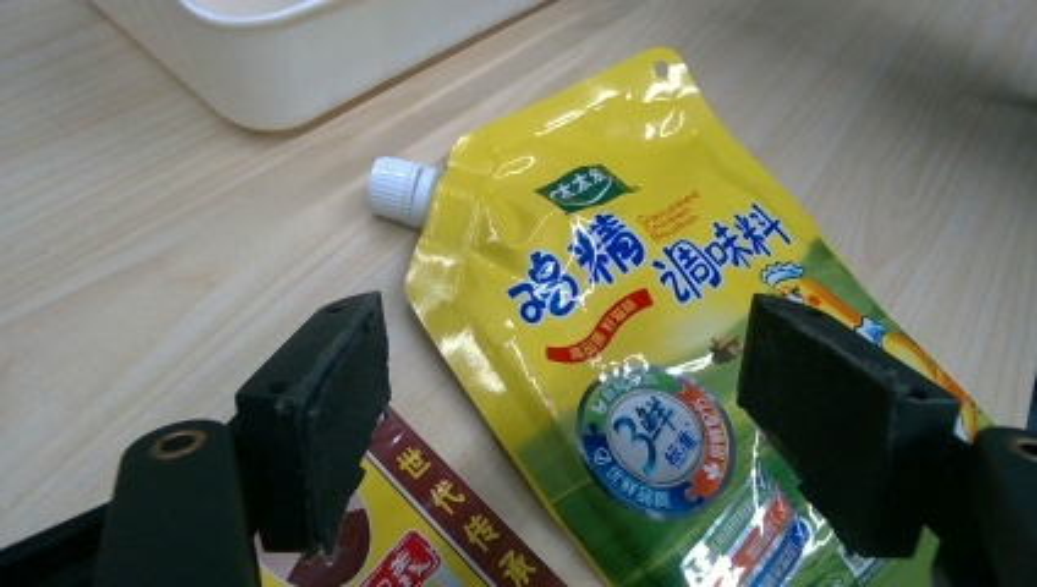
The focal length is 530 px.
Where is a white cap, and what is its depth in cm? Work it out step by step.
Position in the image: (399, 191)
Edges: (370, 181), (429, 198)
Apparent size = sqrt((429 - 370)**2 + (198 - 181)**2) = 61 px
Actual size ~ 2.0 cm
Distance from the camera = focal length * actual size / apparent size = 530 * 2.0 / 61 = 17.4 cm
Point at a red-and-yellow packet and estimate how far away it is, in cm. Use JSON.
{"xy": [404, 539], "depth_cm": 11.5}
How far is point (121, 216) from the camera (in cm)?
16.9
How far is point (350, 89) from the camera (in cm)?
19.6
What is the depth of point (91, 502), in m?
0.129
